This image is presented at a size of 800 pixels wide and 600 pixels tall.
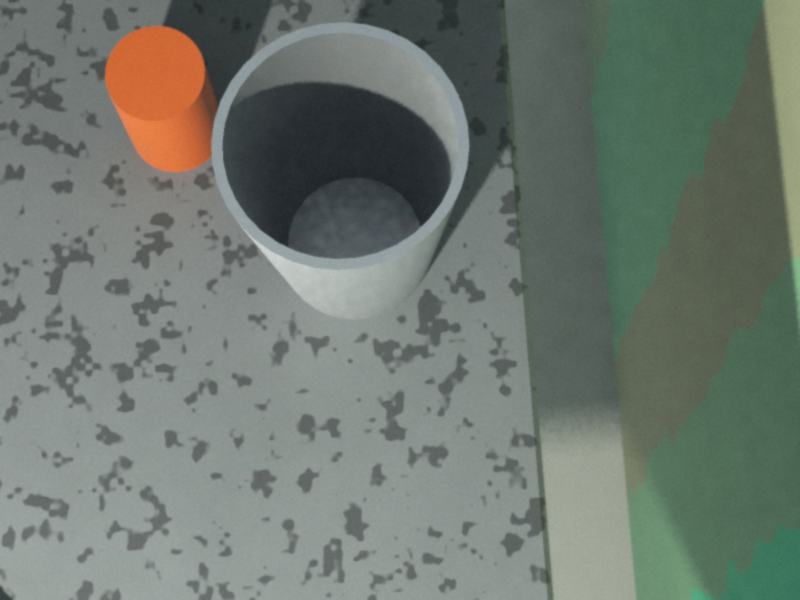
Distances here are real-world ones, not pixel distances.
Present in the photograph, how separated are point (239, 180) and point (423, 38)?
0.125 meters

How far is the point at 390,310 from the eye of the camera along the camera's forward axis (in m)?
0.675

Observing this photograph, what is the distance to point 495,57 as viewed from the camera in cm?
69.4

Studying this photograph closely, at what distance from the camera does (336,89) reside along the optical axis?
2.019 ft

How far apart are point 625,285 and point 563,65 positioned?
0.796 feet

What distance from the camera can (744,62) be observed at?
92.1 cm

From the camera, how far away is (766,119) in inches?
34.53

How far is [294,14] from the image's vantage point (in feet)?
2.292

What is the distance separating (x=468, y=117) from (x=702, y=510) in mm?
521

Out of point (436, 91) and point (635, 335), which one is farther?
point (635, 335)

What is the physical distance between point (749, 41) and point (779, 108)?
2.69 inches

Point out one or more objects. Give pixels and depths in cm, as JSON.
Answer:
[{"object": "cup", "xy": [342, 162], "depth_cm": 66.9}]

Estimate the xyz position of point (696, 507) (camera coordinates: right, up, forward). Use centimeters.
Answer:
(16.6, -11.6, 118.3)

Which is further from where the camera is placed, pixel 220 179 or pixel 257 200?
pixel 257 200

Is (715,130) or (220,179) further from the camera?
(715,130)

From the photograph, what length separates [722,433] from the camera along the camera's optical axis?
1.064m

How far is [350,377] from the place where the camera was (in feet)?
2.202

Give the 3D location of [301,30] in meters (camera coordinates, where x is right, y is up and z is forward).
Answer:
(-0.027, 0.074, 0.580)
